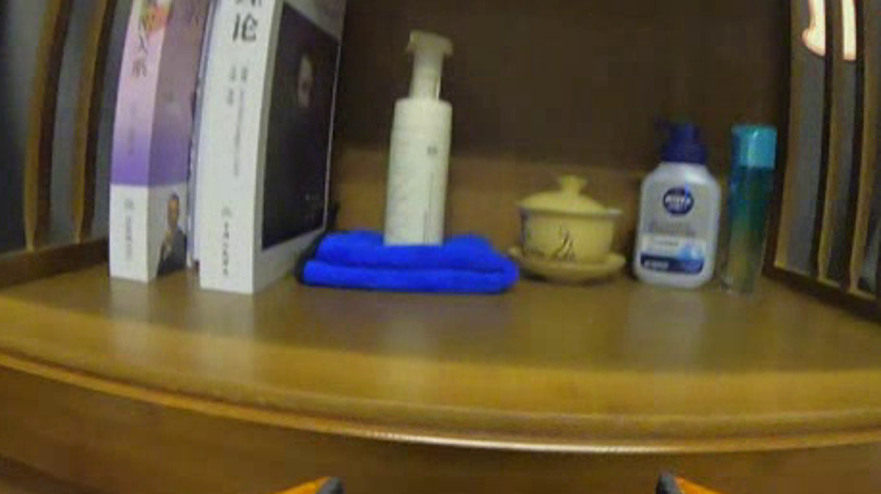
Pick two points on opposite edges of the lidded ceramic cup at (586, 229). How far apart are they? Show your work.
Actual size ≈ 7.2 cm
Edge pixels: (520, 229), (622, 229)
Size in the image = 622 − 520 = 102 px
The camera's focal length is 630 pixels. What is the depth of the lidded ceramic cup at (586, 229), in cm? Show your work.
Distance = focal length × actual size / size in the image = 630 × 7.2 / 102 = 44.5 cm
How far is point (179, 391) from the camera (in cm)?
19.8
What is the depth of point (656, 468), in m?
0.192
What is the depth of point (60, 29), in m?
0.279
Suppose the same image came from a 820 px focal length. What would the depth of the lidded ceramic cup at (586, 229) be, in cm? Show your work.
Distance = focal length × actual size / size in the image = 820 × 7.2 / 102 = 57.9 cm
